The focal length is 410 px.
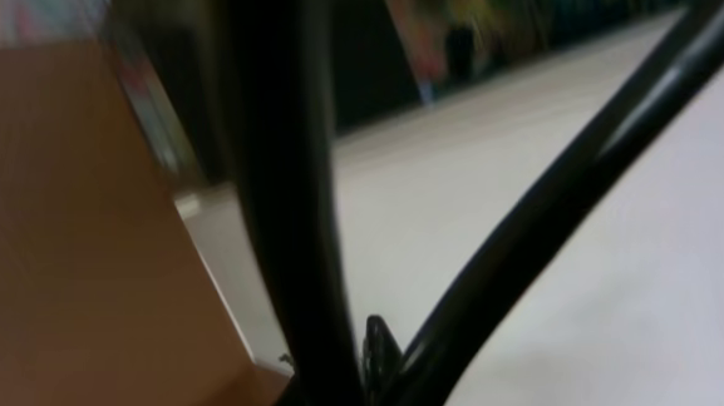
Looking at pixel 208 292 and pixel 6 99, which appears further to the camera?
pixel 208 292

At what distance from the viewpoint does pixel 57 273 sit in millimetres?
722

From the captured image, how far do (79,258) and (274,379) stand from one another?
43.7 cm

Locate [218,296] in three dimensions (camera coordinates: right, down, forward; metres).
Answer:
(-0.319, 0.208, 0.906)

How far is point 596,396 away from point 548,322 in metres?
0.073

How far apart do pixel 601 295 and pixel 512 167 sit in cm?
11.6

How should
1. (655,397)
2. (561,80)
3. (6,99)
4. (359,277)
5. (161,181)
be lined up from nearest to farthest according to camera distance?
1. (561,80)
2. (655,397)
3. (359,277)
4. (6,99)
5. (161,181)

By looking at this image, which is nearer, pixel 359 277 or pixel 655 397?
pixel 655 397

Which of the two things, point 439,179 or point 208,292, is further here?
point 208,292

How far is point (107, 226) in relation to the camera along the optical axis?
2.577 feet

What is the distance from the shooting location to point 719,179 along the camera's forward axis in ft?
0.762

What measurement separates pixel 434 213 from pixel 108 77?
78.7 cm

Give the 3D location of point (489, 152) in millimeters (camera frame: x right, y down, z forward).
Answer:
(100, -40, 321)

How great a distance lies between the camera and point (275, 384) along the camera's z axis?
2.621 feet

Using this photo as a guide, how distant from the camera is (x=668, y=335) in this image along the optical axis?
28.7 cm

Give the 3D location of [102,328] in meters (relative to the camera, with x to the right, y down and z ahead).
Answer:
(-0.487, 0.236, 0.754)

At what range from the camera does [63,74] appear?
2.526ft

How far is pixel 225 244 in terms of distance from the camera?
2.551 feet

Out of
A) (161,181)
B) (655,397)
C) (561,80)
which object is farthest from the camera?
(161,181)

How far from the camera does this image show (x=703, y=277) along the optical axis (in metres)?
0.258

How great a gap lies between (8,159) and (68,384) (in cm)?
41.0

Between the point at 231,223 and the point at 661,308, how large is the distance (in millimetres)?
619

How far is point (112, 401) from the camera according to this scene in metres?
0.747
